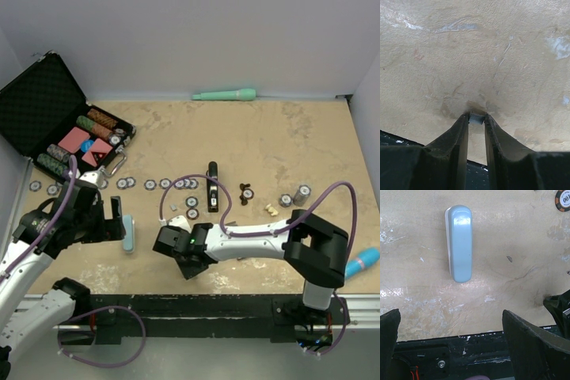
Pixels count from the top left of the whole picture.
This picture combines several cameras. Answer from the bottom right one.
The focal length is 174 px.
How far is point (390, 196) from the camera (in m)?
0.24
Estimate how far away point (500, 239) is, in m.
0.28
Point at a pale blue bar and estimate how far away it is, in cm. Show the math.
Location: (460, 242)
Edges: (457, 205), (461, 282)
Apparent size = √((461 - 457)² + (282 - 205)²) = 77 px
Real size ≈ 10.3 cm
Distance = focal length × real size / apparent size = 174 × 10.3 / 77 = 23.3 cm
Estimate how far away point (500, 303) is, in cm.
32.0
